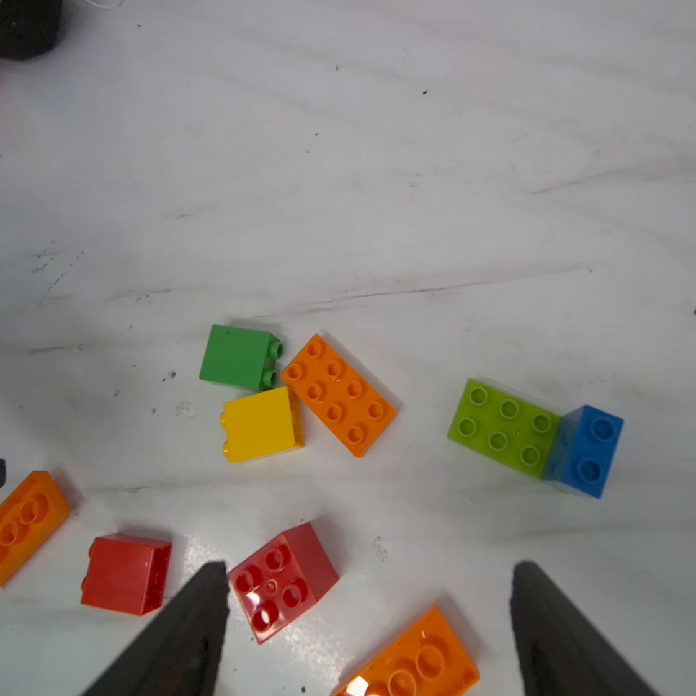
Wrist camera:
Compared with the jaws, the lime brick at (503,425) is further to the right in the image.
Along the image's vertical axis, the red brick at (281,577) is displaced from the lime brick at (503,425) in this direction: down.
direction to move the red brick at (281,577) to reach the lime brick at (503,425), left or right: right
